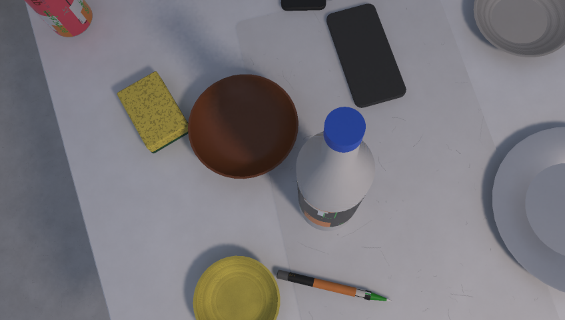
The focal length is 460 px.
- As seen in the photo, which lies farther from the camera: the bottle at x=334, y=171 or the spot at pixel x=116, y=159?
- The spot at pixel x=116, y=159, by depth.
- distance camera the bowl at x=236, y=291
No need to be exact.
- Its depth is about 597 millimetres.
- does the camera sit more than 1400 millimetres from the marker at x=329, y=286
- No
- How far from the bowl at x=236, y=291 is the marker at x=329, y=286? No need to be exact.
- About 119 millimetres, straight-line.
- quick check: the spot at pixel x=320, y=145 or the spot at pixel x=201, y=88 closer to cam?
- The spot at pixel x=320, y=145, I think.
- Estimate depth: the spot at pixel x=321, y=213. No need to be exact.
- Depth: 488 millimetres.
